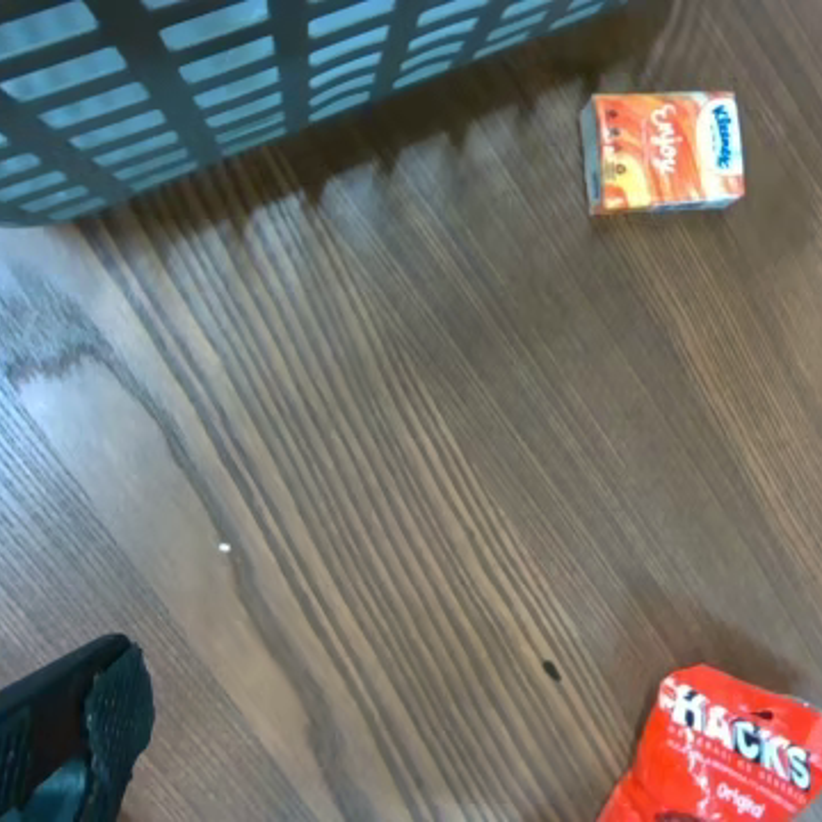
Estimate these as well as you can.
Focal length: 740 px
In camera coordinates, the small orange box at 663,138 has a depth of 13.6 inches.
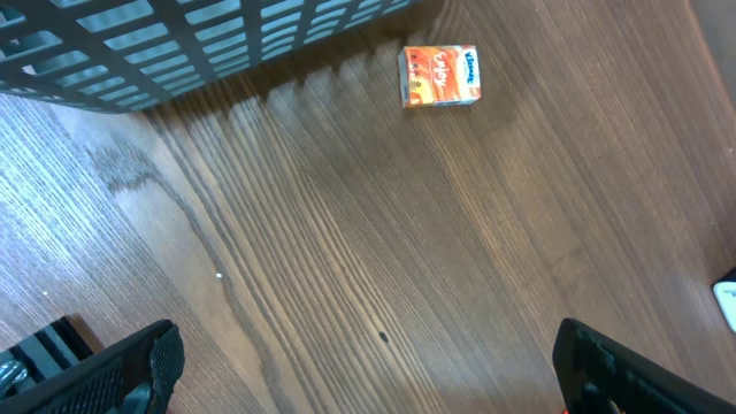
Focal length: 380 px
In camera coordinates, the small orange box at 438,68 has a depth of 13.6 inches.
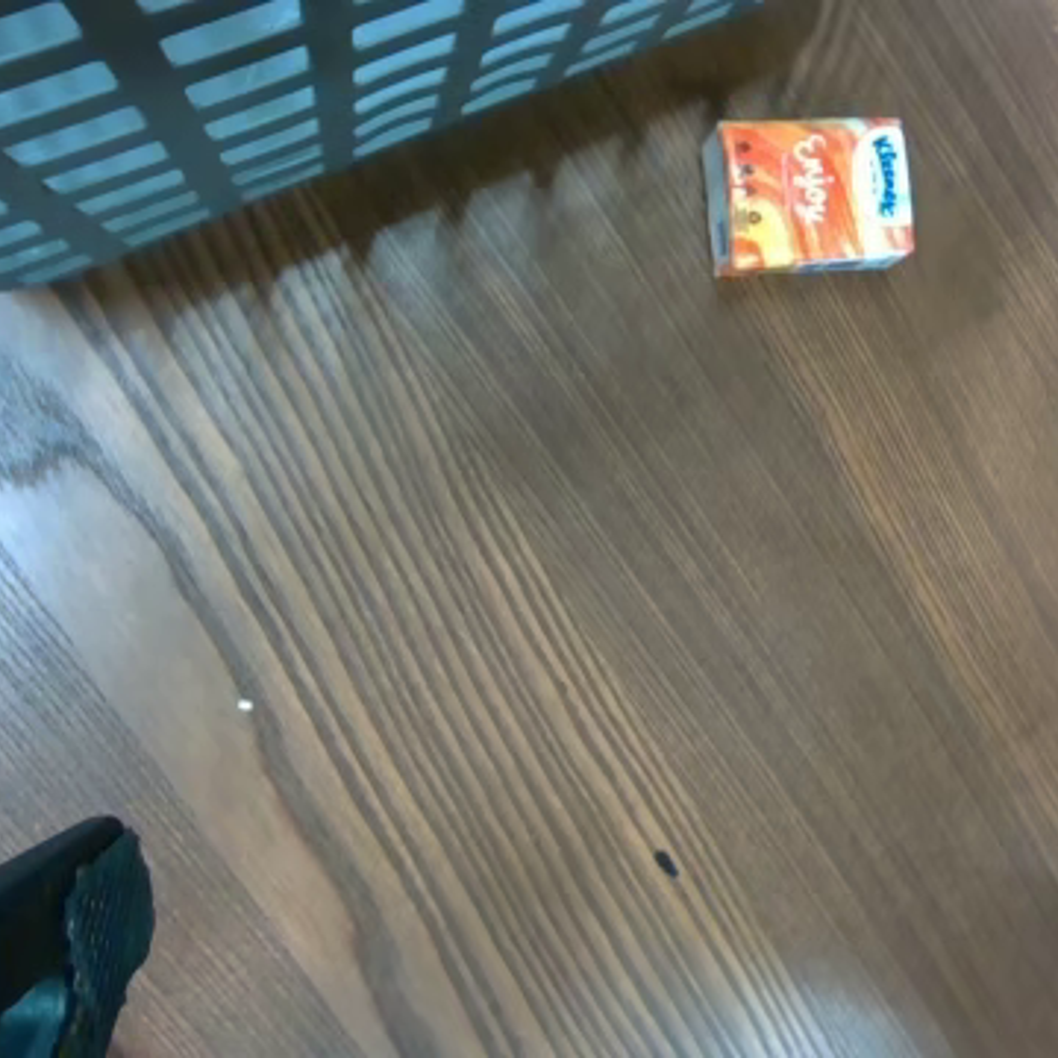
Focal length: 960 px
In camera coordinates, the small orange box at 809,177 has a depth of 13.6 inches.
